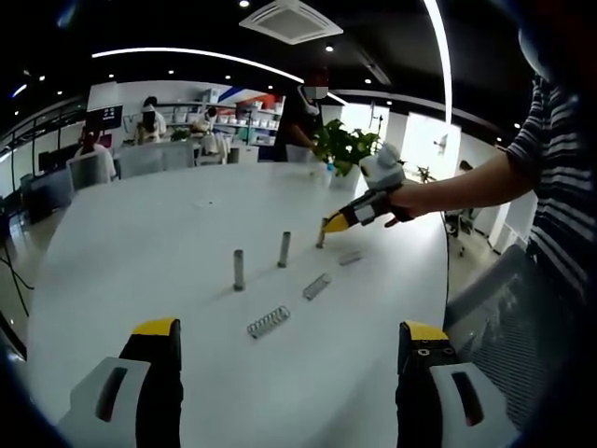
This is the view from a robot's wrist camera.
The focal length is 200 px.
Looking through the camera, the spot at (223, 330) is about 18.4 centimeters away.
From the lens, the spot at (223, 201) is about 53.3 centimeters away.
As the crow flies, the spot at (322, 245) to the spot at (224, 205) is 28.8 centimeters.
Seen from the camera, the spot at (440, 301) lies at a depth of 26.0 centimeters.
